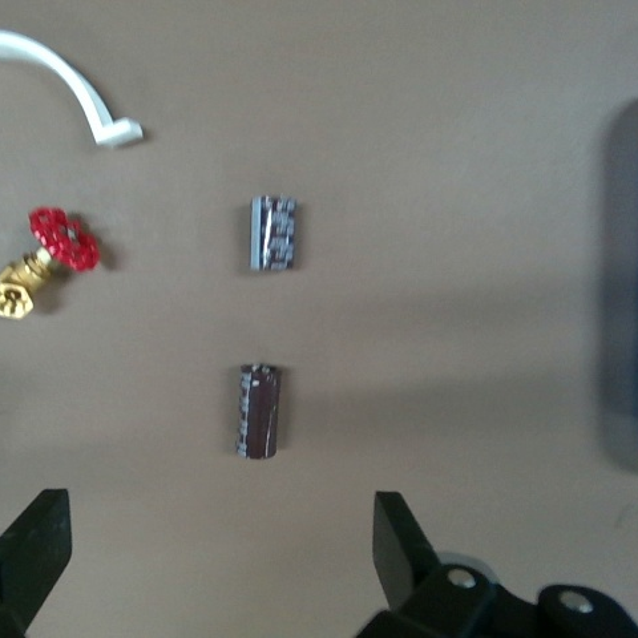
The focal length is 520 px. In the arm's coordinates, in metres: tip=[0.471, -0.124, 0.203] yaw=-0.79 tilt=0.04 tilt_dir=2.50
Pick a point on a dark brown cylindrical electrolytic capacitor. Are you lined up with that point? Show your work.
Dark brown cylindrical electrolytic capacitor: pixel (259, 379)
Spot straight below the gripper: (249, 391)
Error right in the picture ≈ 0.007 m
Error up in the picture ≈ 0.009 m
Picture right, in the arm's axes = (cos(yaw), sin(yaw)) = (cos(-0.79), sin(-0.79)) = (0.704, -0.710)
Picture up, in the arm's axes = (-sin(yaw), cos(yaw)) = (0.710, 0.704)
Move = error right × picture right + error up × picture up = 0.007 × (0.704, -0.710) + 0.009 × (0.710, 0.704) = (0.011, 0.001) m
New position = tip + move = (0.471, -0.124) + (0.011, 0.001) = (0.482, -0.123) m
Distance to move = √(0.011² + 0.001²) = 0.011 m
Lined up (within 0.02 m)? 0.011 < 0.02, so yes
